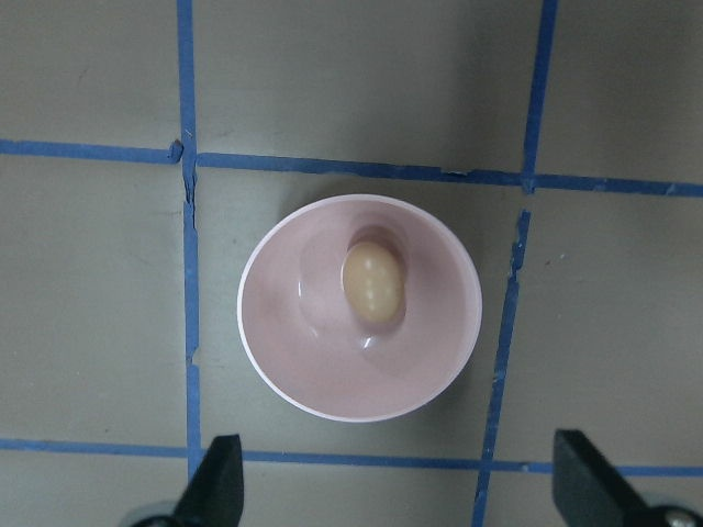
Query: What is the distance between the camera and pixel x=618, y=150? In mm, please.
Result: About 354 mm.
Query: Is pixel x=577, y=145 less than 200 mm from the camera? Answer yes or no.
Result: No
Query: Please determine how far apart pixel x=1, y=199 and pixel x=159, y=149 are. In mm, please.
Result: Close to 118 mm.
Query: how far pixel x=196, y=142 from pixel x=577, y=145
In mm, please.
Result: Straight line: 262 mm.
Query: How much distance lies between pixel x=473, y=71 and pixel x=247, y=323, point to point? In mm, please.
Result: About 221 mm apart.
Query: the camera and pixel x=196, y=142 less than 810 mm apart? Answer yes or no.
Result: Yes
